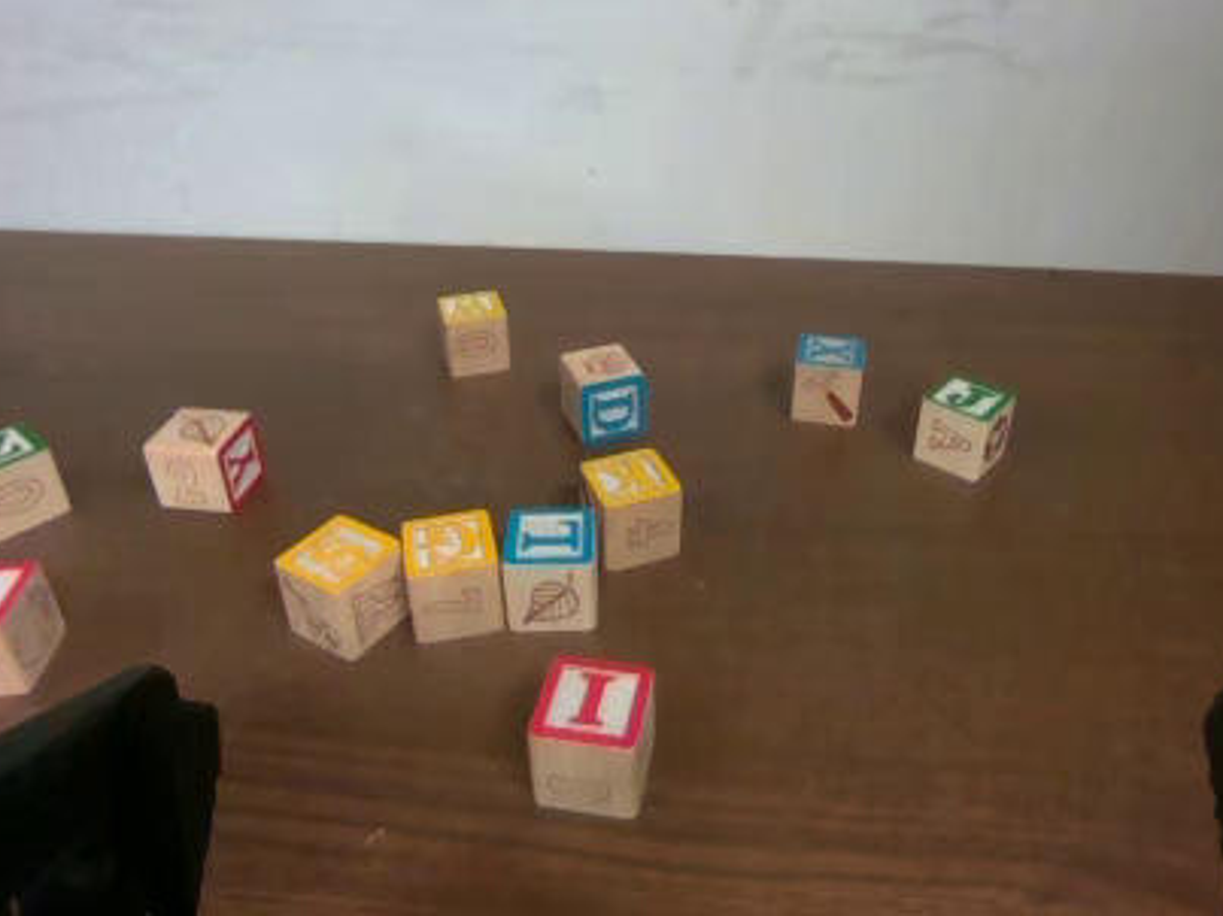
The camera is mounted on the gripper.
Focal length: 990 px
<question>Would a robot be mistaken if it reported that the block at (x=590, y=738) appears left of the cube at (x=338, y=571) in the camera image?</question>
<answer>yes</answer>
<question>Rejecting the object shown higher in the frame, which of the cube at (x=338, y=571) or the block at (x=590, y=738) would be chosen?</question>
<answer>the block</answer>
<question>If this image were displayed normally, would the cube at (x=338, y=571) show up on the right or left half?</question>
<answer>left</answer>
